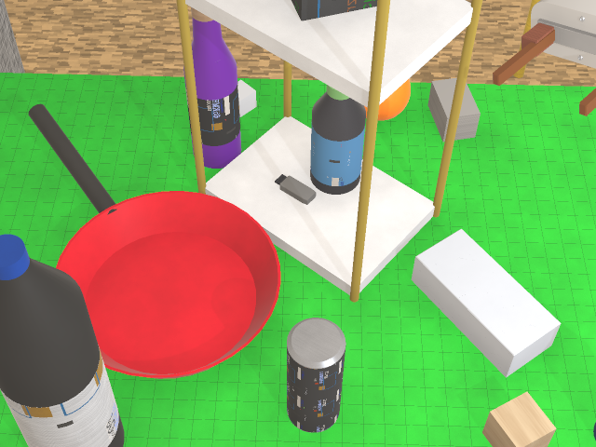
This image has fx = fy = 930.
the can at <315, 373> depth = 82 centimeters
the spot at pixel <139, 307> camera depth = 101 centimeters
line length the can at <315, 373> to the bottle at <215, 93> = 37 centimeters
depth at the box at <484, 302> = 96 centimeters
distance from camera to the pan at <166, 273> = 103 centimeters
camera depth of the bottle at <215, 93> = 104 centimeters
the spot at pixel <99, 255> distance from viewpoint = 104 centimeters
